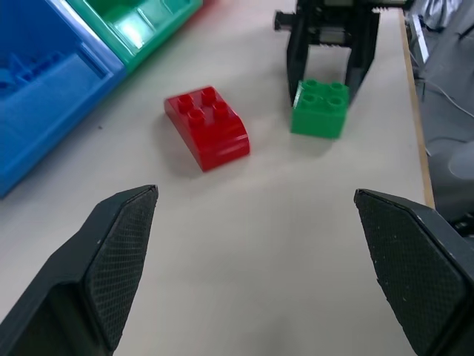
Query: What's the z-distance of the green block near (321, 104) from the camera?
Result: About 184 mm.
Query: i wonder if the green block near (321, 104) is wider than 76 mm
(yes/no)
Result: No.
